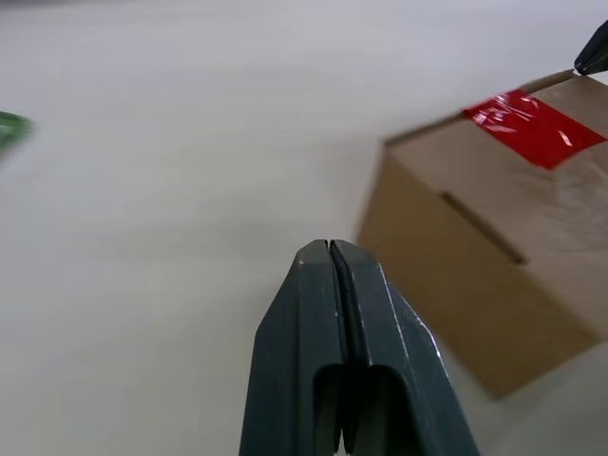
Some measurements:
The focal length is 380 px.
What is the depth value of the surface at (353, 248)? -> Close to 83 millimetres.
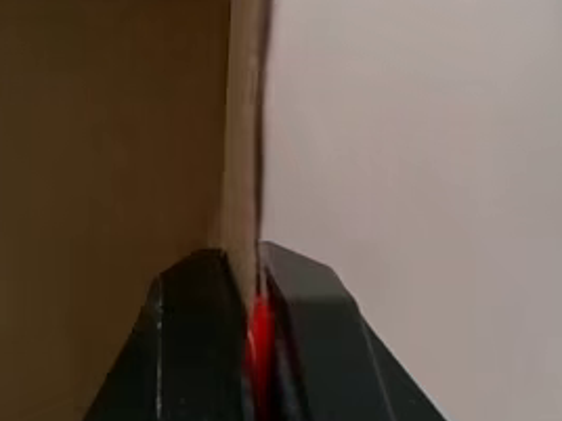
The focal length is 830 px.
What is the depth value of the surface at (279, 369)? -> Close to 67 millimetres.
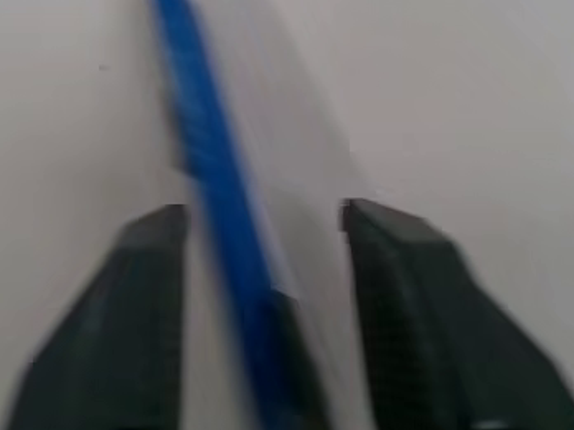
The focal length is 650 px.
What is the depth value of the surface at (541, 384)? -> Close to 65 millimetres.
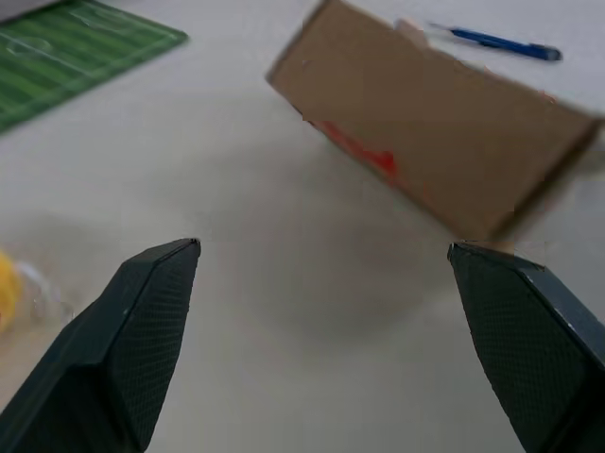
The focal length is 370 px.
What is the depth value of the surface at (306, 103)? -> Close to 210 millimetres.
